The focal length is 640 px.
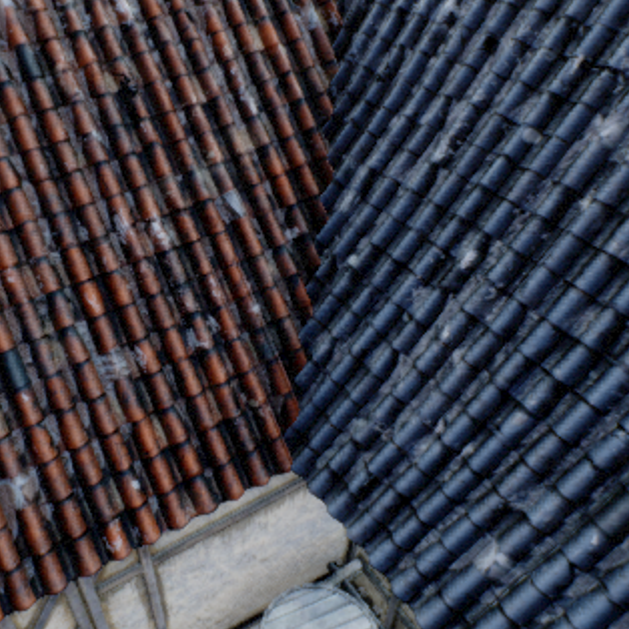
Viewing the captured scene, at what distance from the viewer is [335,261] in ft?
14.0

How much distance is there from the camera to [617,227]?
11.0 ft

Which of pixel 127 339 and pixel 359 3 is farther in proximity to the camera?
pixel 359 3

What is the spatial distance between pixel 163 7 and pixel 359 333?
8.36ft

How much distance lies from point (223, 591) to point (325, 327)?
234 cm

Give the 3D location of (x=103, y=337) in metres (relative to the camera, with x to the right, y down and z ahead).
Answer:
(-1.26, 0.13, 3.64)

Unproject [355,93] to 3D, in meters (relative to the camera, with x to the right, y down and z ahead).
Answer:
(0.25, -1.54, 4.47)

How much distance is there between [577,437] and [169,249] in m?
2.36

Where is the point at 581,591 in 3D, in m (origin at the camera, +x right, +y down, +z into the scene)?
(1.11, 1.19, 3.18)

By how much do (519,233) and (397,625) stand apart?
4.02 meters

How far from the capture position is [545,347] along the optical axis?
11.3 feet

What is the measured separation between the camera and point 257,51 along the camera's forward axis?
4344 mm

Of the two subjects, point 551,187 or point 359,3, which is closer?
point 551,187

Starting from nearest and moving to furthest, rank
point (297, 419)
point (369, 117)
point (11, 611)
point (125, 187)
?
1. point (11, 611)
2. point (125, 187)
3. point (297, 419)
4. point (369, 117)

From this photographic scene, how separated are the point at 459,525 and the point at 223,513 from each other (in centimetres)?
159

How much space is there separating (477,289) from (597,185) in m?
0.75

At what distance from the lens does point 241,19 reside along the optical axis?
4302 millimetres

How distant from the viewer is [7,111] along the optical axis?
3.54m

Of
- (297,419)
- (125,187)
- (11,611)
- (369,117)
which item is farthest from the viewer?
(369,117)

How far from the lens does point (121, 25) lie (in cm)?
396

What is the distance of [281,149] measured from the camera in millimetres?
4386

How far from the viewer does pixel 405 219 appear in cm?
405

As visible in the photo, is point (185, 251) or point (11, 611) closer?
point (11, 611)
